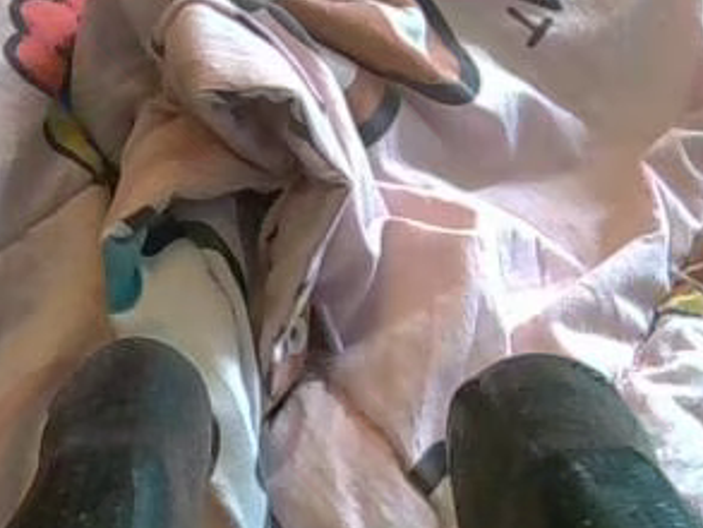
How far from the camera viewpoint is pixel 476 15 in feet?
1.59

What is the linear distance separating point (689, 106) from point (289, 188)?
23.2cm

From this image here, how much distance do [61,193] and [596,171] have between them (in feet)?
0.80

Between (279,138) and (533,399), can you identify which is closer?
(533,399)

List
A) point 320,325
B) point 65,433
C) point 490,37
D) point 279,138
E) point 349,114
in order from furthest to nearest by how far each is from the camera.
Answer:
point 490,37
point 349,114
point 320,325
point 279,138
point 65,433

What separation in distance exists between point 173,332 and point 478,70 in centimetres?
22.2

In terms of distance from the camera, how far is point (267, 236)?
33.6cm

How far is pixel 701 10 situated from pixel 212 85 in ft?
0.93

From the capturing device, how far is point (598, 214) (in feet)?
1.45

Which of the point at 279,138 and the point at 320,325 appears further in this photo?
the point at 320,325

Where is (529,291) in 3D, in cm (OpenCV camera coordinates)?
(6.8, 1.1, 39.0)

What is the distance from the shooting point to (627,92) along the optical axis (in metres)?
0.48

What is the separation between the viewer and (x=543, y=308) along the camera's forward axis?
1.265 ft

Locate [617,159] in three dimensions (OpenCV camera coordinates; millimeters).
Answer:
(119, -47, 462)

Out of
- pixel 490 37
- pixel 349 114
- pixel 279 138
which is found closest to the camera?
pixel 279 138

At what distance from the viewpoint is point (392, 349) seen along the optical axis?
14.06 inches

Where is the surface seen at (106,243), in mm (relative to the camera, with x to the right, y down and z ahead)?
(-81, -7, 315)

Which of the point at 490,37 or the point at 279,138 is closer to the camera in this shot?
the point at 279,138

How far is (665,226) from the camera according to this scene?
43.2cm

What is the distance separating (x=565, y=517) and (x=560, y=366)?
0.03 metres

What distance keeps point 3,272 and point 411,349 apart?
0.15 meters

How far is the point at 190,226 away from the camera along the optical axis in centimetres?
33.3

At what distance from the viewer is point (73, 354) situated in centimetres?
31.9
